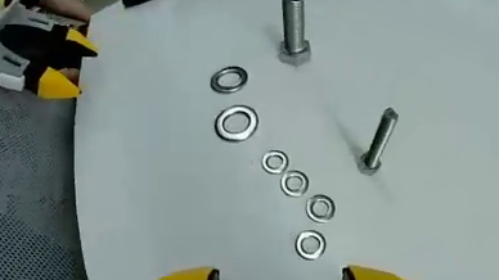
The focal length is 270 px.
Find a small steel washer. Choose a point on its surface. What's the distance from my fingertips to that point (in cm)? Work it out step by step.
Where the fingertips would meet: pixel (291, 261), depth ≈ 12.8 cm
Small steel washer: pixel (233, 136), depth ≈ 21.2 cm
Forward = object depth - fingertip depth = 21.2 - 12.8 = 8.4 cm
Right of the fingertips ≈ -3.9 cm
Down from the fingertips ≈ -6.6 cm
Straight-line distance = √(forward² + right² + down²) = √(8.4² + (-3.9)² + (-6.6)²) = 11.4 cm
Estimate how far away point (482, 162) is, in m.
0.177
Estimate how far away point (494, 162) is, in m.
0.175
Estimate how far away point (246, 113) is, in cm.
22.3
